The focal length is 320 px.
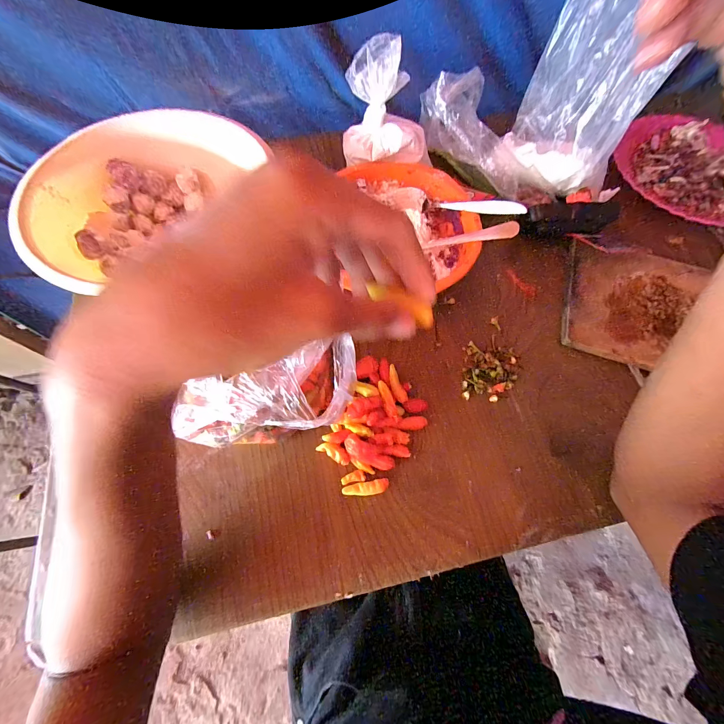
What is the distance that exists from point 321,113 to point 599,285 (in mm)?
567

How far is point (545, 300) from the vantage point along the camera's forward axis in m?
0.395

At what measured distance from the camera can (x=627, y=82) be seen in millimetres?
325

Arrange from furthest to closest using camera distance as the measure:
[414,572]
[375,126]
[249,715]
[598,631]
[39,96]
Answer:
[598,631]
[249,715]
[39,96]
[375,126]
[414,572]

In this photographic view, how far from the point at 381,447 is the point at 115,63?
68.4 centimetres

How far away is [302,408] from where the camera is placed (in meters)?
0.224

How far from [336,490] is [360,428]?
0.212 ft

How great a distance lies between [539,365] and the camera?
0.365 meters

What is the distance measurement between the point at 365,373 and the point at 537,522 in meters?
0.217

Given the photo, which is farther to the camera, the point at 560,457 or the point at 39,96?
the point at 39,96

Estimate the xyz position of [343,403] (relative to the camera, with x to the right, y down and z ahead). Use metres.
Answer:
(-0.012, 0.028, 0.213)

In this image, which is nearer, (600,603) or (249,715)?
(249,715)

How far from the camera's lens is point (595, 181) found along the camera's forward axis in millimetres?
406

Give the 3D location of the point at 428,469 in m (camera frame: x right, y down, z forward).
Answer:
(0.066, 0.107, 0.321)

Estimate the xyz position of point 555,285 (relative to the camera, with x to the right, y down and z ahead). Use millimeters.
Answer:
(238, -94, 398)

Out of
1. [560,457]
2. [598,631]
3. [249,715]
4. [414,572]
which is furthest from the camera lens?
[598,631]

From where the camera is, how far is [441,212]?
1.386 feet

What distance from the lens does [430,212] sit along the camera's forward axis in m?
0.430

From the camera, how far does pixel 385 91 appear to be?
14.41 inches

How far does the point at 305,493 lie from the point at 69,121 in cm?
72.1

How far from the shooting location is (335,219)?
0.364 ft

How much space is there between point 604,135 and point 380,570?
51.1 centimetres

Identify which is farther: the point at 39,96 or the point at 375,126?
the point at 39,96
